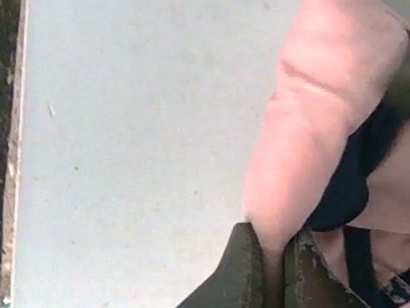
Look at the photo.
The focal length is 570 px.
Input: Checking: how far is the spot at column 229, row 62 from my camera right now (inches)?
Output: 6.2 inches
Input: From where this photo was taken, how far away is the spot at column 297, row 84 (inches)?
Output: 5.5 inches
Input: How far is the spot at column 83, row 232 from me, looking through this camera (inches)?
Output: 6.2 inches
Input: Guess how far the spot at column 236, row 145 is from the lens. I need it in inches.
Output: 6.4 inches
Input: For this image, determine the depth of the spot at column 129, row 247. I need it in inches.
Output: 6.3 inches
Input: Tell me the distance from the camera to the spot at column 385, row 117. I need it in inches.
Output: 6.3 inches
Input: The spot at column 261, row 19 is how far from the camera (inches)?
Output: 6.2 inches
